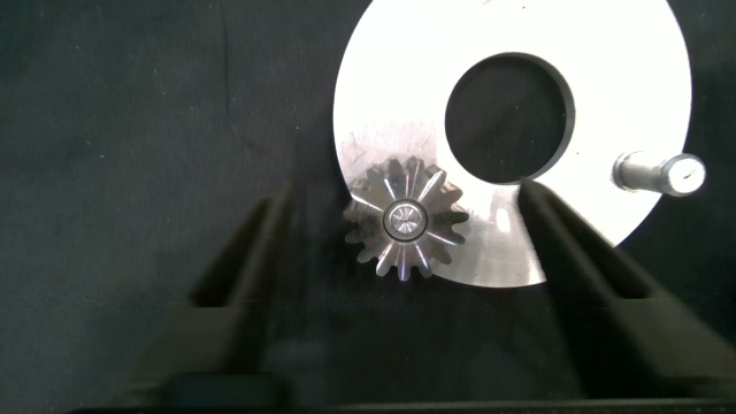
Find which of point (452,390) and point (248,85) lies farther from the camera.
Point (452,390).

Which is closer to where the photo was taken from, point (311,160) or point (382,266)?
Point (382,266).

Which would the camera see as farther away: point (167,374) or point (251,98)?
Point (251,98).

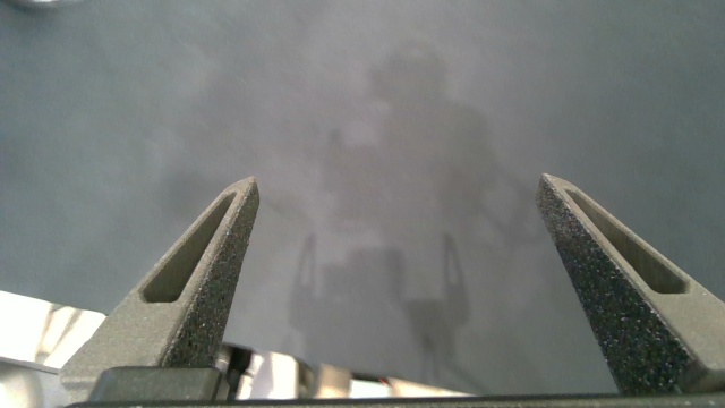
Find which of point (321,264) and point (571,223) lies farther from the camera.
Point (321,264).

